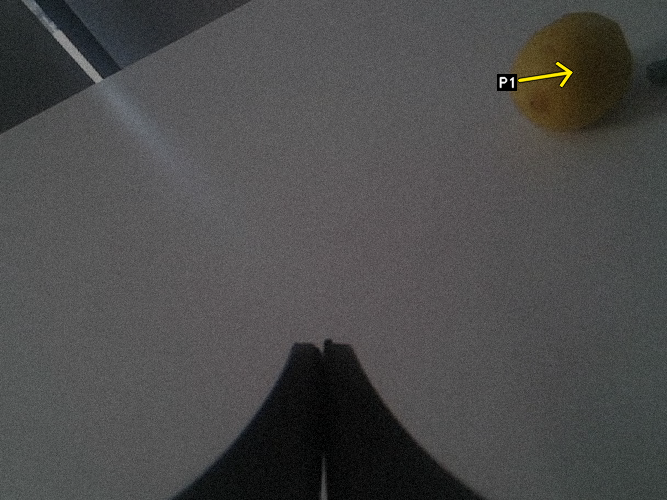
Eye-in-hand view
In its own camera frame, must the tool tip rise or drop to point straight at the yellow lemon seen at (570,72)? Head up to aim at the yellow lemon seen at (570,72).
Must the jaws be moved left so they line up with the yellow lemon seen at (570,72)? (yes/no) no
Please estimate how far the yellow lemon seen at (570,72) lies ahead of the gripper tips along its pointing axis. Estimated 0.178 m.
